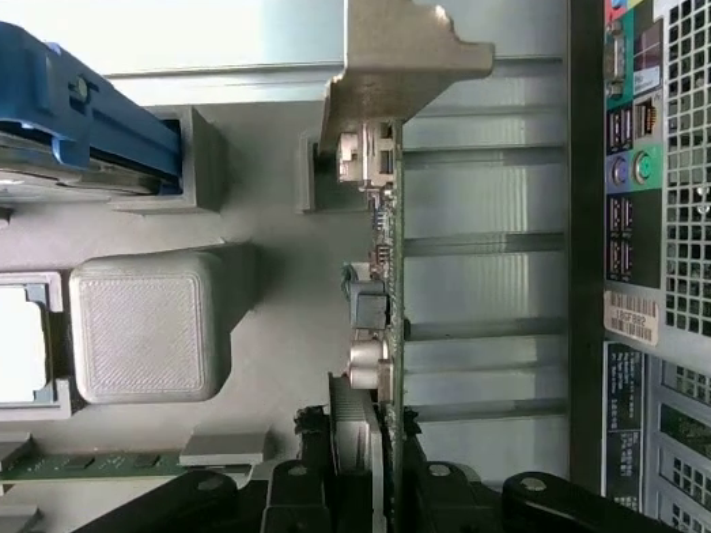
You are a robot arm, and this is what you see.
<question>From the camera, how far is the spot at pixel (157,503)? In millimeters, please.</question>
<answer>about 91 mm</answer>
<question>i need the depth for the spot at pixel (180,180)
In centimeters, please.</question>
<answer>about 20.0 cm</answer>
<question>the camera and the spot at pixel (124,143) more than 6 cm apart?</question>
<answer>yes</answer>
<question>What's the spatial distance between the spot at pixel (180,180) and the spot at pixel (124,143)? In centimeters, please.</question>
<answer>about 5.7 cm</answer>
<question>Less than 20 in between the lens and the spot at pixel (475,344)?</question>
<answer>yes</answer>
